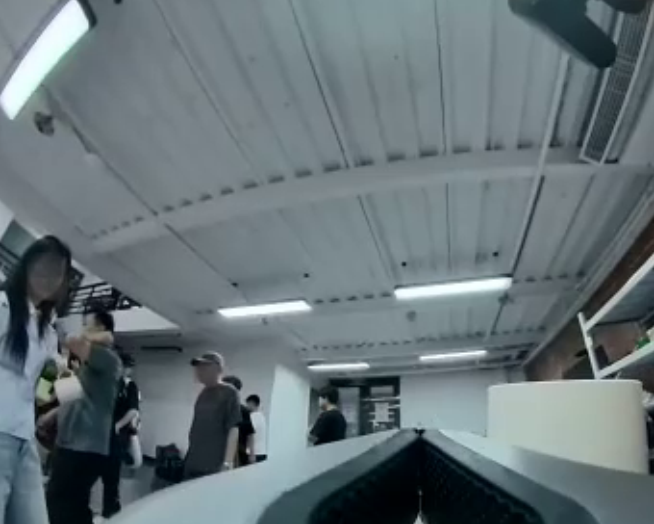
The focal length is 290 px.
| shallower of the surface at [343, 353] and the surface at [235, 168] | the surface at [235, 168] |
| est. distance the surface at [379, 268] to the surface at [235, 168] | 188 centimeters |
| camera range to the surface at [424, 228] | 274 centimeters |
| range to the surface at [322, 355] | 579 centimeters |
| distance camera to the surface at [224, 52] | 168 centimeters |
